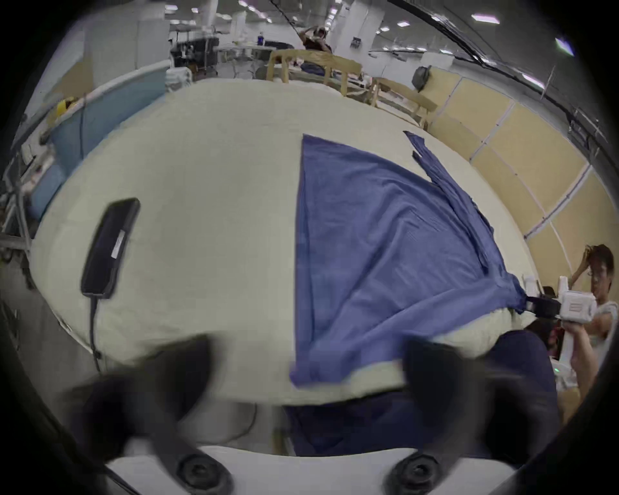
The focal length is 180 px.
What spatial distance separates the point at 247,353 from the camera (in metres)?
0.145

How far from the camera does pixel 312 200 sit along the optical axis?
0.839ft

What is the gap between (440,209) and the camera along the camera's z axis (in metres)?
0.347

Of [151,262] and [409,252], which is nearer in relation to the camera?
[151,262]

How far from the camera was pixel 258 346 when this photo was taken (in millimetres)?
150

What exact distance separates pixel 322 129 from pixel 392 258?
36.7cm

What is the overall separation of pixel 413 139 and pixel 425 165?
0.253 metres

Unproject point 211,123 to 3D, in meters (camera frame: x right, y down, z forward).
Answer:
(-0.227, -0.289, 0.320)

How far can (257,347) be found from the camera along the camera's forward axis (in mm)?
150

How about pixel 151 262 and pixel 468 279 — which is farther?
pixel 468 279

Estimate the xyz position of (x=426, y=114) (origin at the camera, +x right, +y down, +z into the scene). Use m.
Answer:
(1.066, -1.220, 1.150)

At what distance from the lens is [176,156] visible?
9.61 inches

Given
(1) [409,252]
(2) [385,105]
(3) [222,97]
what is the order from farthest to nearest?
(2) [385,105] > (3) [222,97] > (1) [409,252]

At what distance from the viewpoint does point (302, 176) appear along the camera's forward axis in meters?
0.278

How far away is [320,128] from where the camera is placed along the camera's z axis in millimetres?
403

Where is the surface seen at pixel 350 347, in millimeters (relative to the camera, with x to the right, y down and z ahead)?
(42, 100, 164)

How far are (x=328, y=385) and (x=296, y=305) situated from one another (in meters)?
0.087

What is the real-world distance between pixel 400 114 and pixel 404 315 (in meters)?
1.832

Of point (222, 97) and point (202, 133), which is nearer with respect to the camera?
point (202, 133)

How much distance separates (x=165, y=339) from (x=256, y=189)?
21.7 centimetres

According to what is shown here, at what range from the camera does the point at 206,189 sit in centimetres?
22.3

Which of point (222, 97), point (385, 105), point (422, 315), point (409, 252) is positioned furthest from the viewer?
point (385, 105)

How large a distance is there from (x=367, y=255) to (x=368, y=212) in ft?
0.258
